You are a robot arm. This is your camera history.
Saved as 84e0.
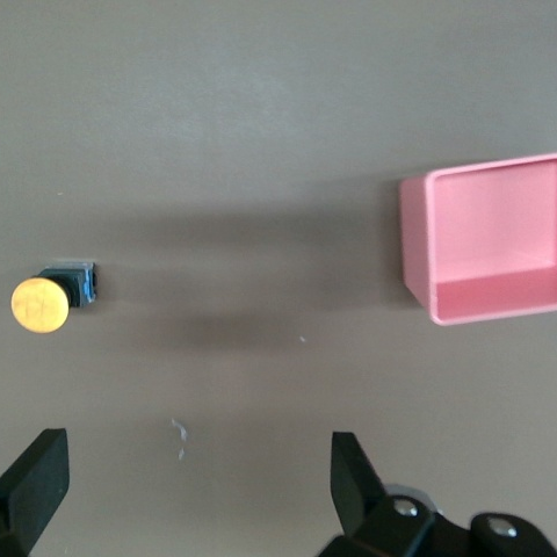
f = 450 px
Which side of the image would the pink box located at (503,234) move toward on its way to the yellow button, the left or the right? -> Left
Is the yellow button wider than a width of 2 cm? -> Yes
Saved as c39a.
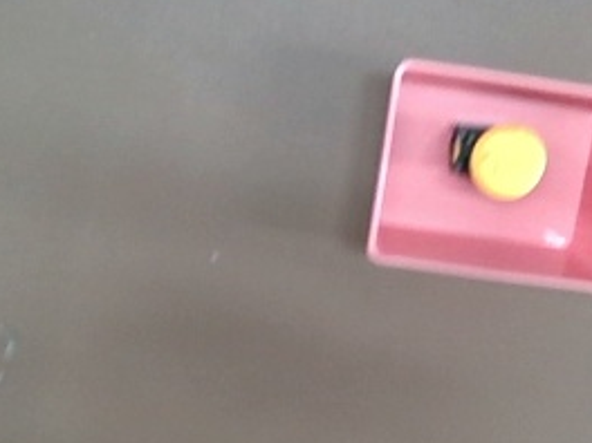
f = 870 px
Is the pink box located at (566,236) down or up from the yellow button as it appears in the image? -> Down
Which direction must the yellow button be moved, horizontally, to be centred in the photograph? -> Left
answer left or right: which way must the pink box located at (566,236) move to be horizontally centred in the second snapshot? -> Left
